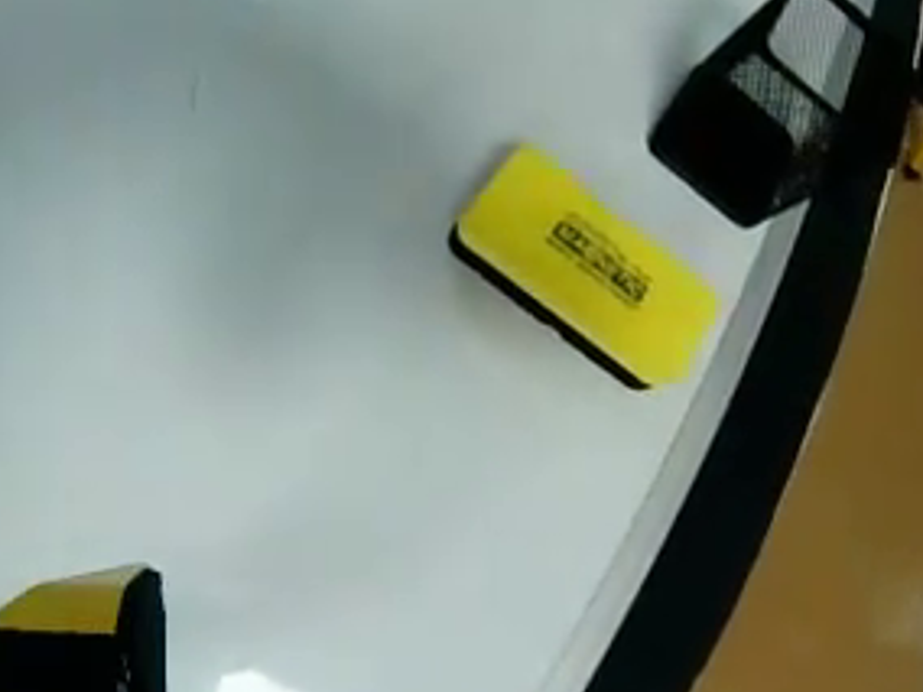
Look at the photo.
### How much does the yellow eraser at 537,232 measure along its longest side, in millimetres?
110

